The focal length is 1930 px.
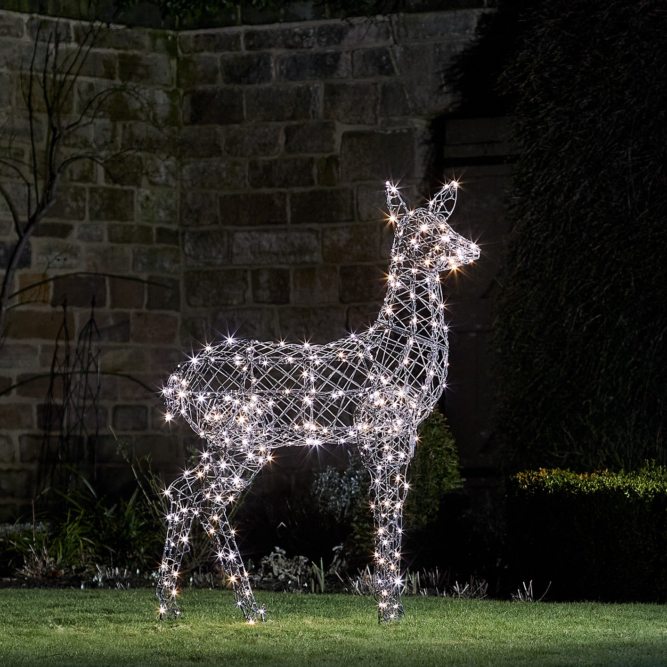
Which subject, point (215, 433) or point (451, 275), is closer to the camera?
point (215, 433)

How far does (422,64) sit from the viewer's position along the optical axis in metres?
17.8

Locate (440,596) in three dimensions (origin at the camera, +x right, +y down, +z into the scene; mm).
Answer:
(715, 1759, 12936)

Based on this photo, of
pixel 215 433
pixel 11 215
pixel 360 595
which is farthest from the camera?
pixel 11 215

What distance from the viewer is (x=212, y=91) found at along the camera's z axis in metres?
18.6

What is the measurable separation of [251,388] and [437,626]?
1.63m

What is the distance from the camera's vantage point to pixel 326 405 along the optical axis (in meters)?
9.79

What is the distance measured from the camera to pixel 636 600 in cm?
1244

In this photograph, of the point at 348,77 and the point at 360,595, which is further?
the point at 348,77

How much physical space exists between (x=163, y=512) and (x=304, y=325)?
3.27 metres

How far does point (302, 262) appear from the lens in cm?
1809

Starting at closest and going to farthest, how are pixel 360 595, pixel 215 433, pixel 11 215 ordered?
1. pixel 215 433
2. pixel 360 595
3. pixel 11 215

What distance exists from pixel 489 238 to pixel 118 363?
3.62 metres

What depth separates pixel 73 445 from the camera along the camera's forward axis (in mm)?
17415

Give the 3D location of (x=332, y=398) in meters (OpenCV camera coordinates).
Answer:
(-0.01, 0.34, 9.99)

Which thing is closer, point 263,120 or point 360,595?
point 360,595

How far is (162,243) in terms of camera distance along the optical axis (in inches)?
725

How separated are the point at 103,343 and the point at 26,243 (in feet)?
3.90

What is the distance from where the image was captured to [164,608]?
10.3 metres

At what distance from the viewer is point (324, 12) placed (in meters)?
18.2

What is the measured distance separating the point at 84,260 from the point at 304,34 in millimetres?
3013

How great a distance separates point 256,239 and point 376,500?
844cm

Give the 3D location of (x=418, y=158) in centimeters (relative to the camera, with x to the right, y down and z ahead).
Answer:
(78, -160, 1768)
